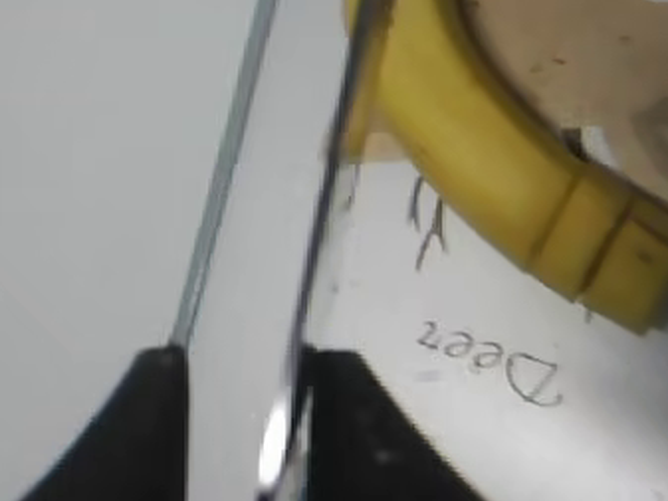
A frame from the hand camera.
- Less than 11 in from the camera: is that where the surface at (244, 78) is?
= No.
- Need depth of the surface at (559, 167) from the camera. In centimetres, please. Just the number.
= 27.9
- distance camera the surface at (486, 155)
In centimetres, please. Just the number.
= 28.3
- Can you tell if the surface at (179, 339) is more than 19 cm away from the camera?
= Yes.
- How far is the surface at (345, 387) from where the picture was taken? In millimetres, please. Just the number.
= 108
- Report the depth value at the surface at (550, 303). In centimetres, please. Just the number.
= 30.7
